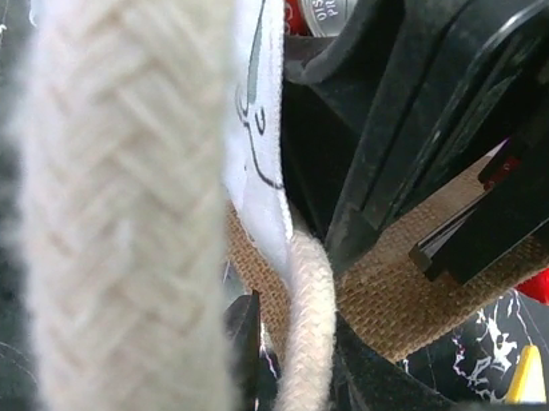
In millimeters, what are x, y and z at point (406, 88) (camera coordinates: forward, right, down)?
(84, 21, -19)

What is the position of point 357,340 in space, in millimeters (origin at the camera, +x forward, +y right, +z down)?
(108, 17, 29)

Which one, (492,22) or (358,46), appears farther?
(358,46)

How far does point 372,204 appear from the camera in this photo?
0.11 meters

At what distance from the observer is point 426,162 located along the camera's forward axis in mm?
95

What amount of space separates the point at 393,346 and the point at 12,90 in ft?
0.58

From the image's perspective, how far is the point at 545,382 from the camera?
33.9cm

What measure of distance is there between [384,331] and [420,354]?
6.94 inches

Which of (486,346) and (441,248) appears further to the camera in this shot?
(486,346)

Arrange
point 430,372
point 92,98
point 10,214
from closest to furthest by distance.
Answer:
1. point 92,98
2. point 10,214
3. point 430,372

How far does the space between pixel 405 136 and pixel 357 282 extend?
0.214 feet

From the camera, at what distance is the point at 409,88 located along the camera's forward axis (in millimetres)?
84

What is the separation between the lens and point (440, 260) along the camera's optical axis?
0.13m

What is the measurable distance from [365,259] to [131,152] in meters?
0.11

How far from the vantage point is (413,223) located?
0.15 meters

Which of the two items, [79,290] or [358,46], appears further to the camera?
[358,46]

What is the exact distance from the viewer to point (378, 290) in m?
0.14

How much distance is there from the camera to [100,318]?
50 millimetres

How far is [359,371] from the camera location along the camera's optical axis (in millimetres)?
89

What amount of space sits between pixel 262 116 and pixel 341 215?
0.03 m

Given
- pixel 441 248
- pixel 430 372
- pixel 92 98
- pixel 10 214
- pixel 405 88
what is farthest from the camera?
pixel 430 372

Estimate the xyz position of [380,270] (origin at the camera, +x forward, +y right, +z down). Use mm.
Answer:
(147, 30, 18)

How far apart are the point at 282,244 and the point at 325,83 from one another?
0.04 m
